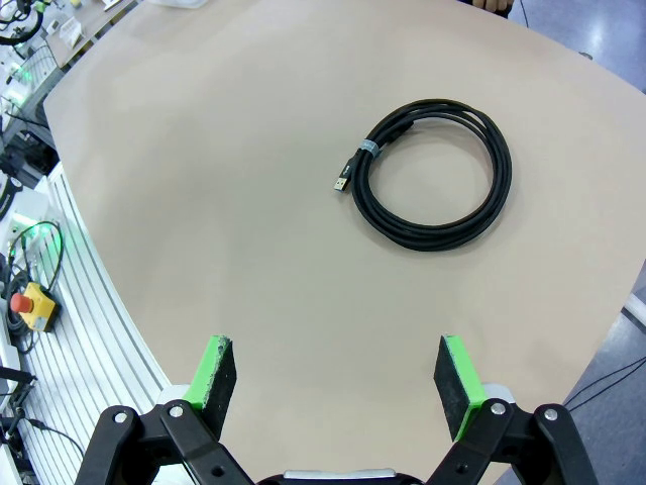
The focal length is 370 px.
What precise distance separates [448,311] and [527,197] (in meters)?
0.13

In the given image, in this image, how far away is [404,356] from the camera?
28.1 centimetres

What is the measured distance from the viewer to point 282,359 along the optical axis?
0.31 m

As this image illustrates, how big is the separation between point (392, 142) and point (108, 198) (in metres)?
0.40

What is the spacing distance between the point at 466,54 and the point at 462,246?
0.820 ft

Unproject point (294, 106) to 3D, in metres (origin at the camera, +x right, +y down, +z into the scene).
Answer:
(-0.036, -0.172, 0.411)

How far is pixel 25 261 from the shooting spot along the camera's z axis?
665 millimetres

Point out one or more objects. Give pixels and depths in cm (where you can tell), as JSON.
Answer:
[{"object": "table", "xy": [253, 202], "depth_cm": 37.5}, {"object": "coiled cable", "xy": [434, 177]}]

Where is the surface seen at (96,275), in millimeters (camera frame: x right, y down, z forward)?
(-446, 48, 615)

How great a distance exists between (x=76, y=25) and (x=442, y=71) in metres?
1.94

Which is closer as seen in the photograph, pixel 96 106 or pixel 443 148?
pixel 443 148

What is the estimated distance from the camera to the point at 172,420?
8.6 cm

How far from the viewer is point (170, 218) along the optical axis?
404 mm

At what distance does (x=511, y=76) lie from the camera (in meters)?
0.34

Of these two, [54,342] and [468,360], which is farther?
[54,342]

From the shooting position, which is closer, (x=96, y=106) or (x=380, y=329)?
(x=380, y=329)

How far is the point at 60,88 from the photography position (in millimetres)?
713

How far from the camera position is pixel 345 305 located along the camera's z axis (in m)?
0.31
